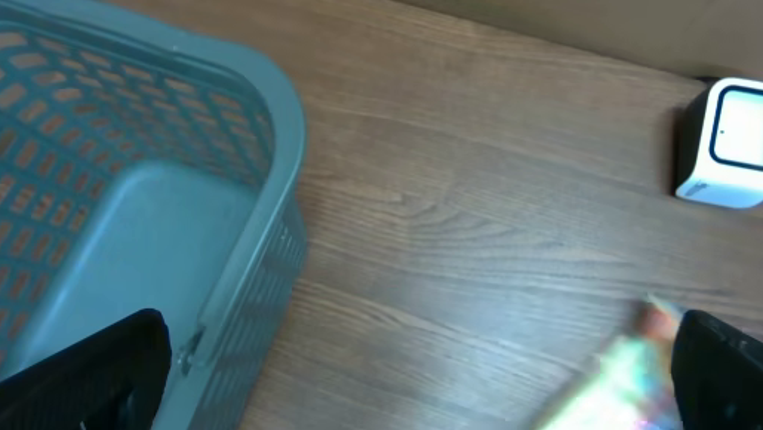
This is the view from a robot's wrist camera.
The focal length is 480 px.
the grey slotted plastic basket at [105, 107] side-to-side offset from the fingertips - 10.8 inches to the left
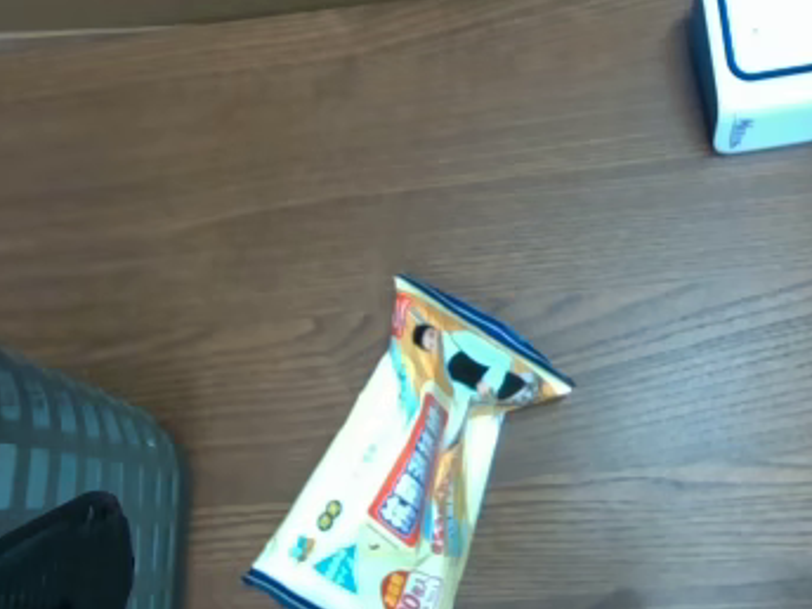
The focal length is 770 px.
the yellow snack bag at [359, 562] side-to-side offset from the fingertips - 3.8 inches to the left
